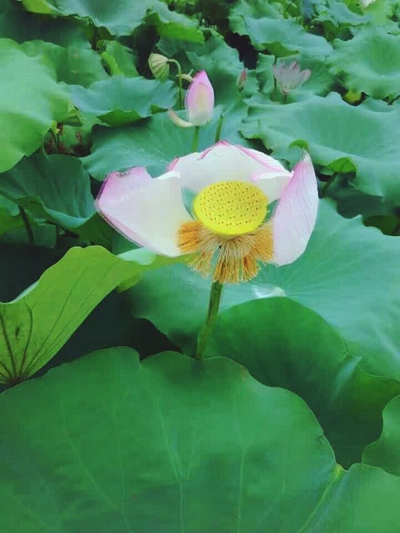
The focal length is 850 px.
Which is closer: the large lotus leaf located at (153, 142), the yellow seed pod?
The yellow seed pod.

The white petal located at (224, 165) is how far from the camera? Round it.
About 76 centimeters.

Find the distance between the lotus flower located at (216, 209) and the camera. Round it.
About 73 centimeters.

